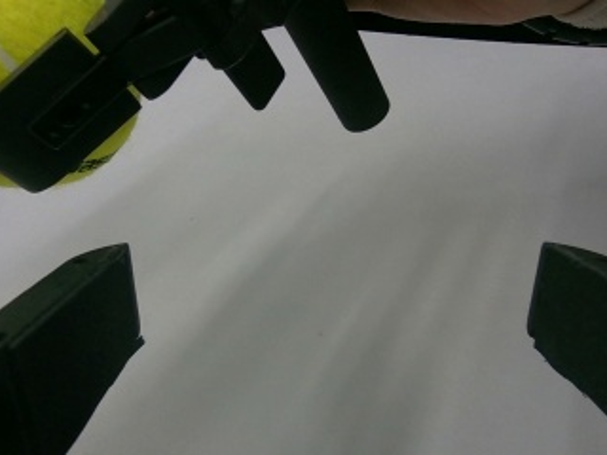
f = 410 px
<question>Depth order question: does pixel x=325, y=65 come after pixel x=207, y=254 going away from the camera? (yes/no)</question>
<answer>No</answer>
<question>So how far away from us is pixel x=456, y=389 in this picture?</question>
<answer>Approximately 19.0 centimetres</answer>
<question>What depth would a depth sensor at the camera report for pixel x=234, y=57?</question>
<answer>Approximately 9.3 centimetres</answer>
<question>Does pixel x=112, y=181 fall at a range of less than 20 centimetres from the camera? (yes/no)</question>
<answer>No</answer>
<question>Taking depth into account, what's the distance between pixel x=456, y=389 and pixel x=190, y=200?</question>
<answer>Approximately 22.3 centimetres</answer>
